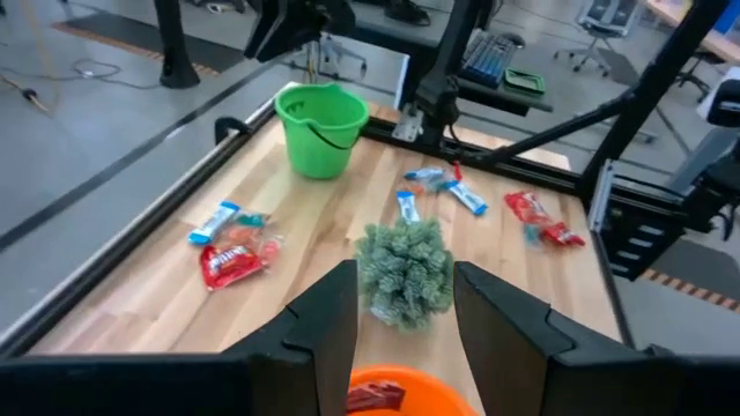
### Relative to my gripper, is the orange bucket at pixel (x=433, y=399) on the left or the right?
right

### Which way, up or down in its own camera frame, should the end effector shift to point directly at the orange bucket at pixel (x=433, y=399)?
down

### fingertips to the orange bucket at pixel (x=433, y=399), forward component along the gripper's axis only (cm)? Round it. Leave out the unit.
15

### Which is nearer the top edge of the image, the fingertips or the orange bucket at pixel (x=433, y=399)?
the fingertips

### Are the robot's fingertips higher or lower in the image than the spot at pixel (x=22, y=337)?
higher

